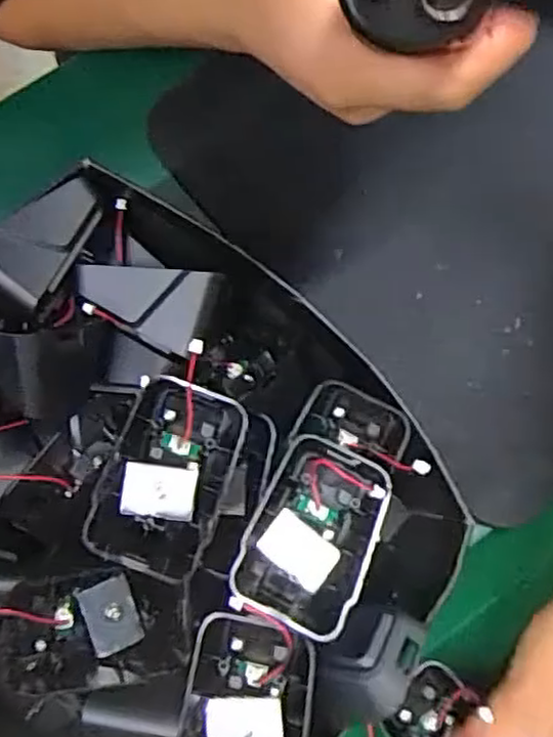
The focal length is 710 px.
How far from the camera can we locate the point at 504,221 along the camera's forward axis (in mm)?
403

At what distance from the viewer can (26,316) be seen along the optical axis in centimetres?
32.9

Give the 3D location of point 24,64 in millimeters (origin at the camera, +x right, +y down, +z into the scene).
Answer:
(-456, -551, 1205)

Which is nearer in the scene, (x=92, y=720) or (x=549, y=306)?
(x=92, y=720)

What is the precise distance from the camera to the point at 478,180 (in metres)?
0.41

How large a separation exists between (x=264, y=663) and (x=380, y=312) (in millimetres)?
189

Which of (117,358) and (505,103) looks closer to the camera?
(117,358)

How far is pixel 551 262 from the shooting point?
0.40 meters

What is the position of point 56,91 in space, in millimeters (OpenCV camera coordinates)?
(-136, -173, 417)

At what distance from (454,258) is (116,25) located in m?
0.22

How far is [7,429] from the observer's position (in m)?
0.32

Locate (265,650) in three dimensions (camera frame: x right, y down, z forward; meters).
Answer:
(-0.005, 0.105, 0.277)

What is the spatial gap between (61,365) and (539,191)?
0.932 ft

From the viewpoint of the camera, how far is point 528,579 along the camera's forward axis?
14.85 inches

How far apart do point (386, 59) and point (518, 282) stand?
0.639 ft

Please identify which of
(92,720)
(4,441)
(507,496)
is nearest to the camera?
(92,720)

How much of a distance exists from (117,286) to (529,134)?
0.26 meters

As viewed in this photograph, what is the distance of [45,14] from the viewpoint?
374mm

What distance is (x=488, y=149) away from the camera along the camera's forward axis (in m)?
0.41

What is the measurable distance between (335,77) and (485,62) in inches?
1.99

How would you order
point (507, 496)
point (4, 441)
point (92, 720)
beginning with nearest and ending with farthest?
1. point (92, 720)
2. point (4, 441)
3. point (507, 496)

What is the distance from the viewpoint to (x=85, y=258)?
1.017 feet

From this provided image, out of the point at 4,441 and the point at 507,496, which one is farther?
the point at 507,496
